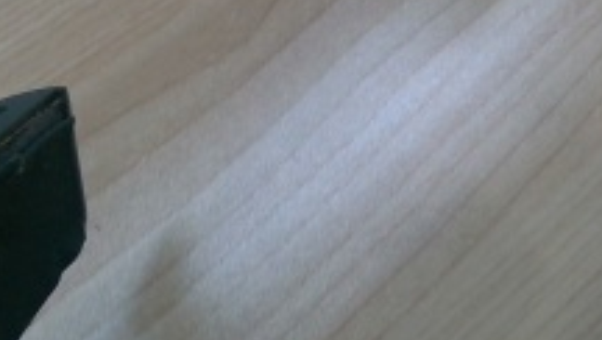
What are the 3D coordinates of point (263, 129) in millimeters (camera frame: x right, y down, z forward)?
(-8, -9, 129)

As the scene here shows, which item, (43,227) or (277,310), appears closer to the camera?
(43,227)

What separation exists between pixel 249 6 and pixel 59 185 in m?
0.070

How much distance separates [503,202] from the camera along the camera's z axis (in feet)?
0.393

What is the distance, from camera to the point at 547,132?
4.89 inches

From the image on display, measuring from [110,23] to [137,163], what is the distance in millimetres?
37

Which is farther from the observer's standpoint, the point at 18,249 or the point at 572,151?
the point at 572,151

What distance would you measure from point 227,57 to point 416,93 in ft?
0.141

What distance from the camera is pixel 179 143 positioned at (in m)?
0.129

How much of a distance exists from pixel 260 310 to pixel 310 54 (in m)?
0.056

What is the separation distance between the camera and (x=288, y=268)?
0.118m

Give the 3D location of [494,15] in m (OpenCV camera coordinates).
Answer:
(0.045, -0.036, 0.135)

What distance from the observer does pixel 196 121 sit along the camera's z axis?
0.130 metres

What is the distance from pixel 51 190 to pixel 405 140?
0.229 feet

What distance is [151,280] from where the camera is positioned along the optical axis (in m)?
0.119

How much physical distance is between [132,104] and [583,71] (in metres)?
0.099

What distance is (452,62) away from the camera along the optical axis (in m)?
0.132

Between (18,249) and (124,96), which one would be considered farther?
(124,96)

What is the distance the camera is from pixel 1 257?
0.248 ft

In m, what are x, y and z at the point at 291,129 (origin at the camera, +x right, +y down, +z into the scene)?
(-0.002, -0.009, 0.128)

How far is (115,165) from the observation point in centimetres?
12.8
